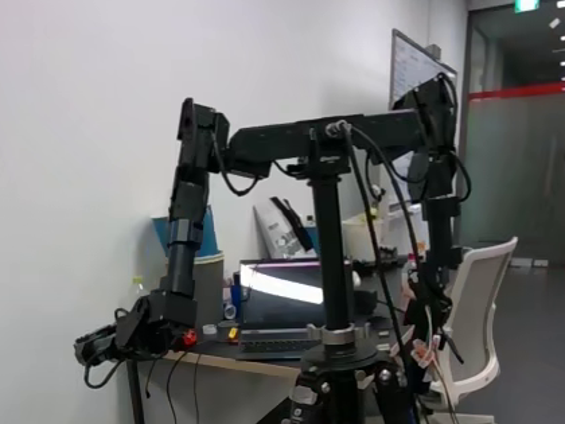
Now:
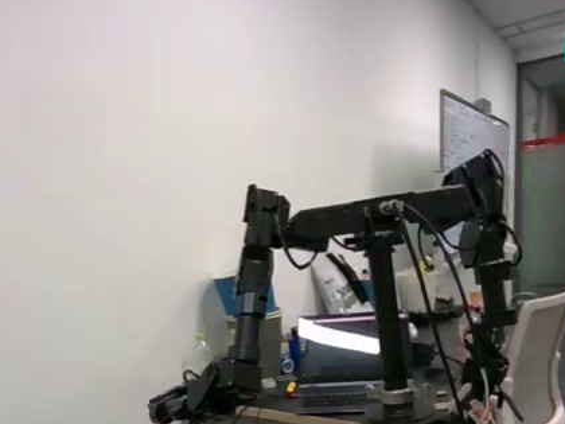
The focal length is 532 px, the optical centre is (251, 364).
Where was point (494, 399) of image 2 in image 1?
[437, 339]
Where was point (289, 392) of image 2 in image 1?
[231, 338]
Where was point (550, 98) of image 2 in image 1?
[498, 50]
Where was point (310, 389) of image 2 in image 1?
[251, 335]
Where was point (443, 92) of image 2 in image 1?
[395, 32]
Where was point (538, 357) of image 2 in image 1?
[476, 307]
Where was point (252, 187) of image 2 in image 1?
[187, 101]
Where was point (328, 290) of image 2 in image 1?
[272, 235]
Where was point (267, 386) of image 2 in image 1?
[207, 333]
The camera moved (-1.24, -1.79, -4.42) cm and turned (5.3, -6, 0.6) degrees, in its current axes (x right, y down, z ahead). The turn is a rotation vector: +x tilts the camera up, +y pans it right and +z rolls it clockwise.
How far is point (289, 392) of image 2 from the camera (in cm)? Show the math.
Match in image 1: (231, 338)
Lens distortion: small
With the camera's turn undone = (231, 338) rotated by (-5.3, 6, -0.6) degrees = (287, 387)
Shift in y = 387 - 392 = -5 px, too small to triangulate
Estimated depth ≈ 167.1 cm
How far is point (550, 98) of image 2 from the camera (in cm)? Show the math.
Match in image 1: (498, 50)
Lens distortion: too large to triangulate
Estimated depth ≈ 585.0 cm
